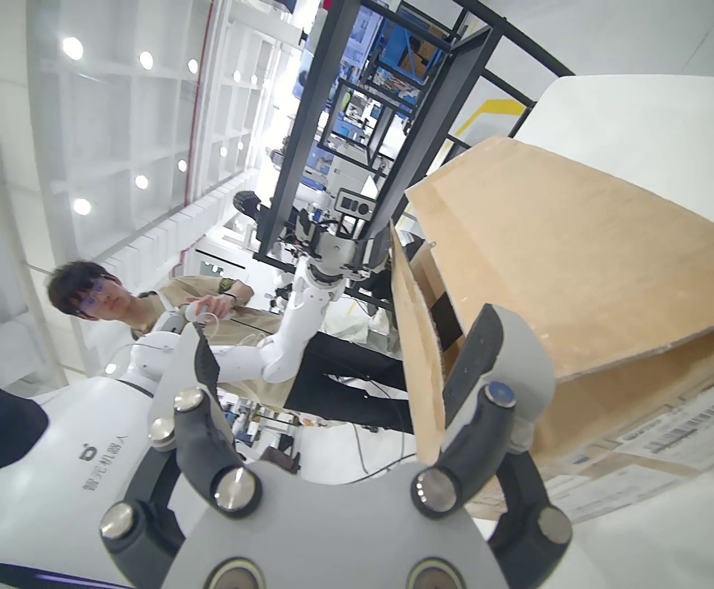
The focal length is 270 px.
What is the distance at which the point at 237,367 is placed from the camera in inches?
24.77

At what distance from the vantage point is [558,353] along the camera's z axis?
0.415ft

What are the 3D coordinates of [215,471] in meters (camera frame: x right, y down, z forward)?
(-0.032, 0.041, 0.062)

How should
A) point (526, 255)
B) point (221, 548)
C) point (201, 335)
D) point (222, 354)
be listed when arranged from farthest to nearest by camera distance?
point (222, 354) → point (526, 255) → point (201, 335) → point (221, 548)

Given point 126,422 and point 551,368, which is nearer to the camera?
point 551,368

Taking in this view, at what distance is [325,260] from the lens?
411mm

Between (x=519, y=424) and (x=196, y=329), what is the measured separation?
0.374 feet

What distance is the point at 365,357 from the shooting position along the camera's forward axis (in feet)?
3.487

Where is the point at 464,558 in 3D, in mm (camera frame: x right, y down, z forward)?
(22, 50, 49)

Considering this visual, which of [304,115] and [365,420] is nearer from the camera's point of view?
[304,115]

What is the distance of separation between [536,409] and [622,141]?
17.44 inches

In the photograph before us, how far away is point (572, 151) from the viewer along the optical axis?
0.384 meters

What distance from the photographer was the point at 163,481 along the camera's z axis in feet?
0.226

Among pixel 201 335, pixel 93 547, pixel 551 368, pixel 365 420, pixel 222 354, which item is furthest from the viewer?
pixel 365 420

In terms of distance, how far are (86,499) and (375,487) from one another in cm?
45.3

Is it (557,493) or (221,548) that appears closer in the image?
(221,548)

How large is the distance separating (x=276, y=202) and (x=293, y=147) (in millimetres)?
151

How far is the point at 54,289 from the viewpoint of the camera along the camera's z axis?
0.792 m

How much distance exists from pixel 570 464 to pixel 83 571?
1.632ft

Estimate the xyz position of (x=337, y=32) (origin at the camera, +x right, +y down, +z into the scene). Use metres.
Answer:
(-0.030, -0.618, 0.582)

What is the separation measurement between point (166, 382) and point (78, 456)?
0.410 m

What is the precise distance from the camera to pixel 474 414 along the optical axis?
0.071 meters

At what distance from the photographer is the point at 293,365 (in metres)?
0.685
